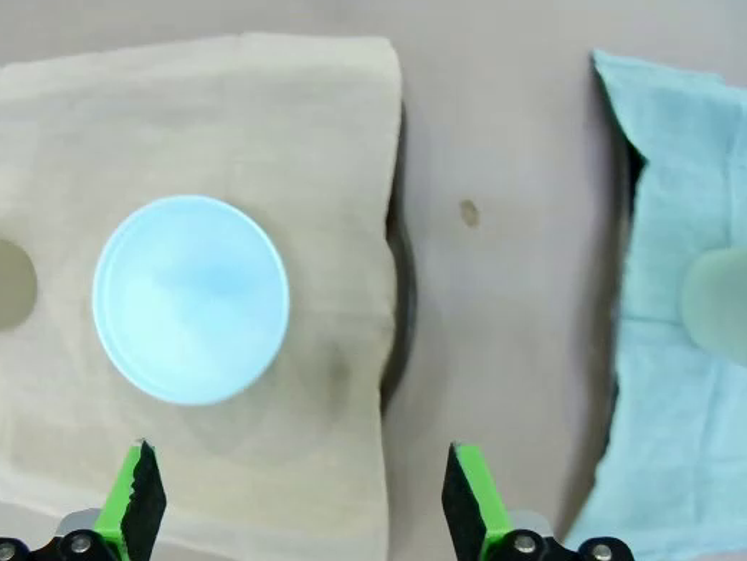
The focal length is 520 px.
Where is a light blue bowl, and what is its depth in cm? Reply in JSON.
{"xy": [189, 287], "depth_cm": 27.6}
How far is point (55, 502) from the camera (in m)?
0.378
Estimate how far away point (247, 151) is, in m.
0.310
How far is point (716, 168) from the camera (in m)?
0.252
